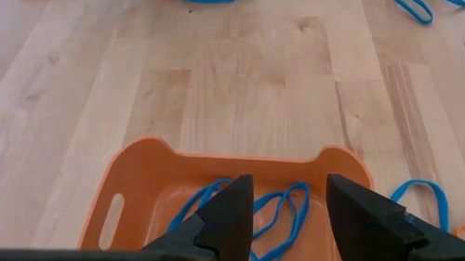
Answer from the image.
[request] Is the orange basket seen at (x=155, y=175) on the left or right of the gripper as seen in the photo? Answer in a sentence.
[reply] I'm going with left.
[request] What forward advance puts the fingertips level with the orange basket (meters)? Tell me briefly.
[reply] 0.092 meters ahead.
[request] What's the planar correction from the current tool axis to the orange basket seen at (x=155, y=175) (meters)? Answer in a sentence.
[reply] You'd move 0.085 meters to the left and 0.039 meters down.
